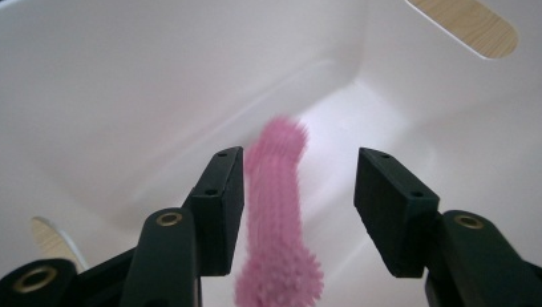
Operator: Is point column 130, row 144 at a shallower depth than point column 457, row 176? Return JSON.
Robot: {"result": true}
Operator: Please tell me the depth of point column 323, row 234 as seen from the camera. (in cm) Return JSON.
Robot: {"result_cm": 22.2}
Operator: Can you tell how far point column 202, row 193 is from the camera? (in cm) Return JSON.
Robot: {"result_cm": 7.4}
Operator: Identify the one closer to the camera: point column 35, row 96 or point column 71, row 181. Return JSON.
Robot: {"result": "point column 35, row 96"}
Operator: How far is point column 516, row 9 from me, looking through this camera? (in cm) Return JSON.
Robot: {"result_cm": 16.3}
Operator: How far is point column 323, row 234 away from point column 130, row 144? (in cm) Return JSON.
Robot: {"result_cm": 15.1}
